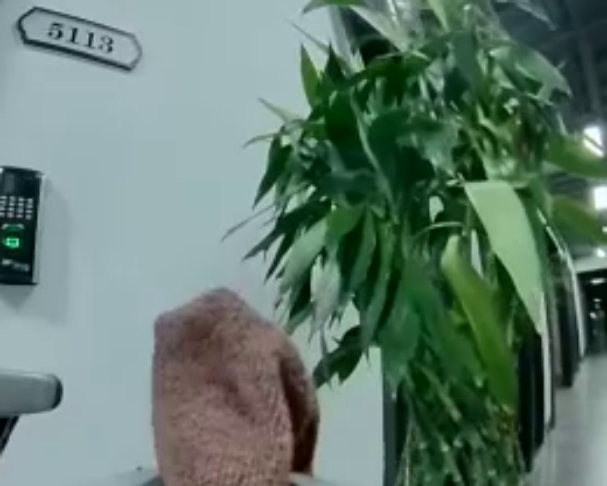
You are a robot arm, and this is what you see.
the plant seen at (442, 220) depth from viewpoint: 45.1 cm.
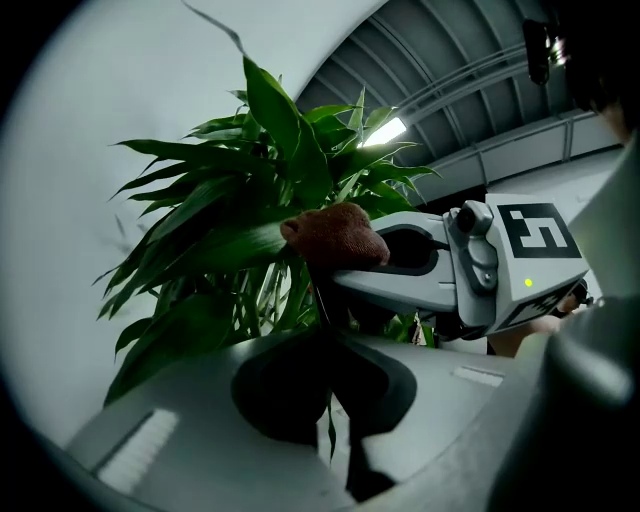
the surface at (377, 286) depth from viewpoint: 10.1 cm.
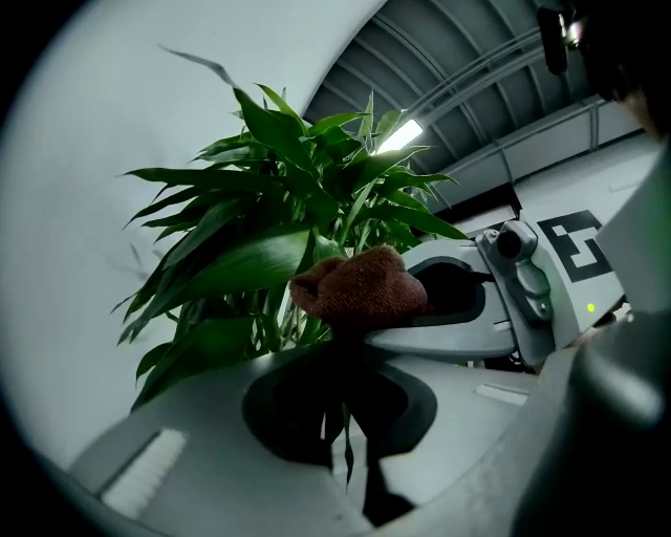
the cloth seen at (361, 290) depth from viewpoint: 6.6 cm.
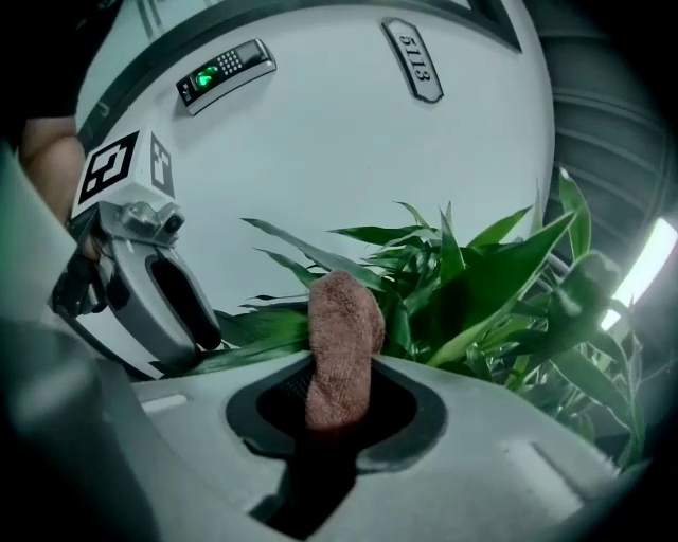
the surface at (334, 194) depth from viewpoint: 34.4 cm.
